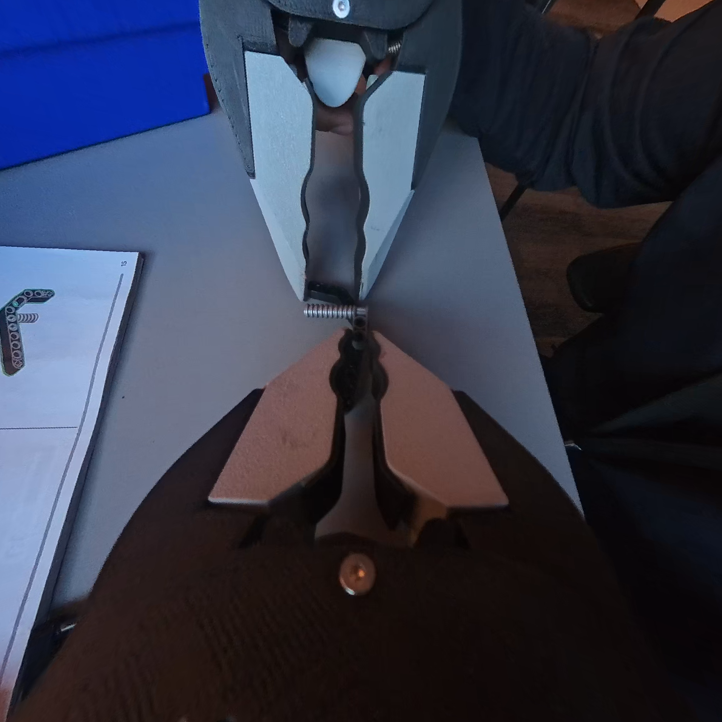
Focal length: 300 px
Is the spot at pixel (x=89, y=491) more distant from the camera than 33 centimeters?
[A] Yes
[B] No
[B]
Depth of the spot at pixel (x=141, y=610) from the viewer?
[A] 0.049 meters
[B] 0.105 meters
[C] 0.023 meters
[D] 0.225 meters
[A]
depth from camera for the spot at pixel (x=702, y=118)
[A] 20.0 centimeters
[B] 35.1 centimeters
[A]
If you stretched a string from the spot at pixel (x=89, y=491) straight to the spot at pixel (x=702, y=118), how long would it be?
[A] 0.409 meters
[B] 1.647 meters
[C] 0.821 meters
[A]
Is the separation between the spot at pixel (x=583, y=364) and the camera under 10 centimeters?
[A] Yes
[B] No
[B]
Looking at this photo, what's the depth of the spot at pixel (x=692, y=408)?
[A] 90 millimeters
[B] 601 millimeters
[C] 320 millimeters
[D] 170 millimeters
[D]
